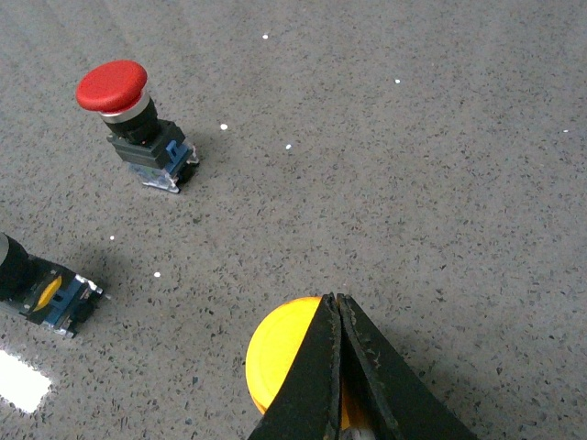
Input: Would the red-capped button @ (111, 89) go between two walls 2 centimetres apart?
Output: no
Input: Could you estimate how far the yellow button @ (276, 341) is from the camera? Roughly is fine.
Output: Around 11 centimetres.
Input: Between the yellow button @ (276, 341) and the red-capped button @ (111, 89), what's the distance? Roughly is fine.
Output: About 17 centimetres.
